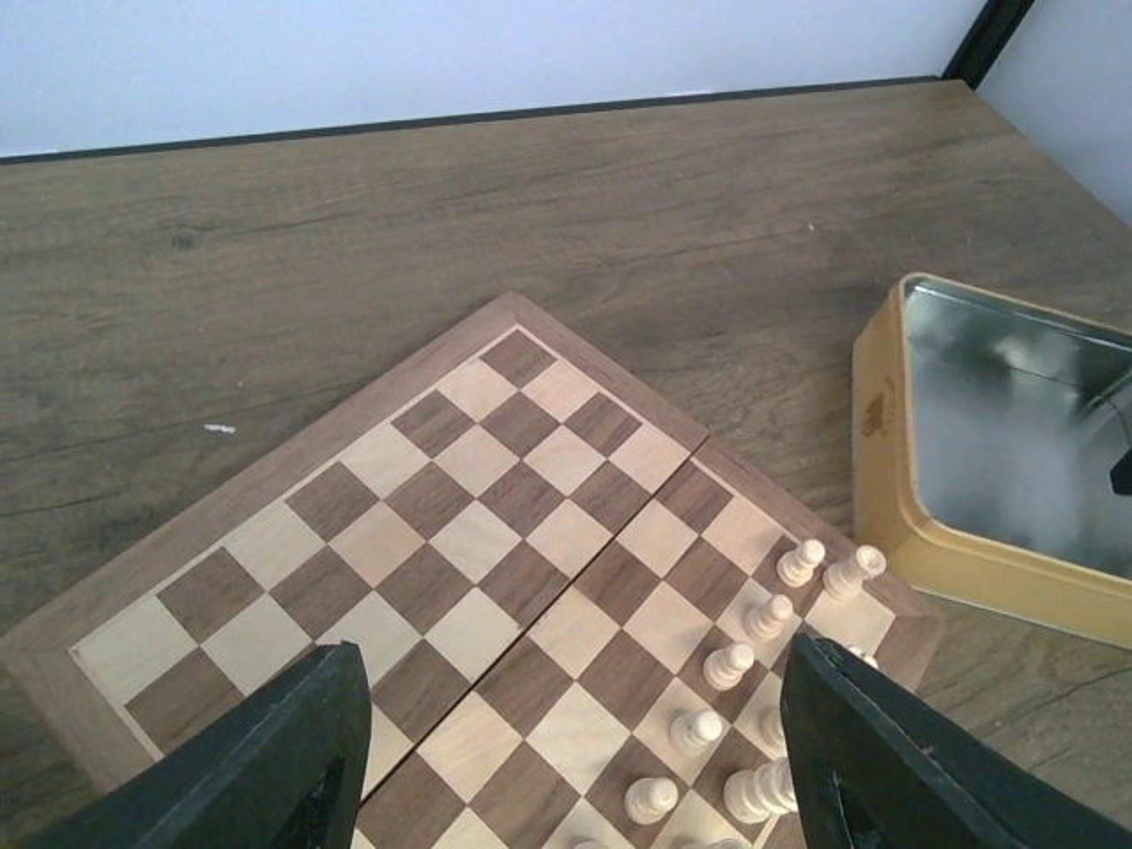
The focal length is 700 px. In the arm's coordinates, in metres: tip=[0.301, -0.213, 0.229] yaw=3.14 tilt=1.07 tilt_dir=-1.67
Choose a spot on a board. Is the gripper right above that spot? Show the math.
Board: at (489, 503)
Where the gripper would land: (490, 844)
Gap right in the image ≈ -0.010 m
Gap up in the image ≈ 0.135 m
Image right, in the arm's axes = (cos(yaw), sin(yaw)) = (cos(3.14), sin(3.14)) = (-1.000, 0.002)
Image up, in the arm's axes = (-sin(yaw), cos(yaw)) = (-0.002, -1.000)
Move = gap right · image right + gap up · image up = -0.010 · (-1.000, 0.002) + 0.135 · (-0.002, -1.000) = (0.010, -0.135) m
Target = tip + move = (0.301, -0.213) + (0.010, -0.135) = (0.311, -0.348) m
Distance to move = √(0.010² + (-0.135)²) = 0.135 m
Lined up (within 0.02 m)? 0.135 ≥ 0.02, so no
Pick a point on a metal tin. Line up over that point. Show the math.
Metal tin: at (993, 398)
Where the gripper would land: (490, 844)
Gap right in the image ≈ 0.311 m
Gap up in the image ≈ 0.250 m
Image right, in the arm's axes = (cos(yaw), sin(yaw)) = (cos(3.14), sin(3.14)) = (-1.000, 0.002)
Image up, in the arm's axes = (-sin(yaw), cos(yaw)) = (-0.002, -1.000)
Move = gap right · image right + gap up · image up = 0.311 · (-1.000, 0.002) + 0.250 · (-0.002, -1.000) = (-0.311, -0.249) m
Target = tip + move = (0.301, -0.213) + (-0.311, -0.249) = (-0.010, -0.462) m
Distance to move = √((-0.311)² + (-0.249)²) = 0.398 m
Lined up before moving (within 0.02 m)? 0.398 ≥ 0.02, so no
